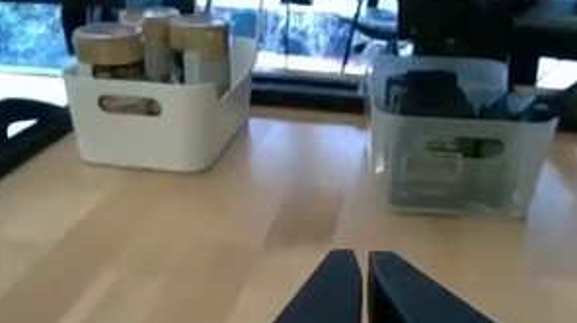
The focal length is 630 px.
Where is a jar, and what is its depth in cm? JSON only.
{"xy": [197, 30], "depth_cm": 58.3}
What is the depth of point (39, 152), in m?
0.585
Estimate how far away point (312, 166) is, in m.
0.570
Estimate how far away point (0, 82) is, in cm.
323.7
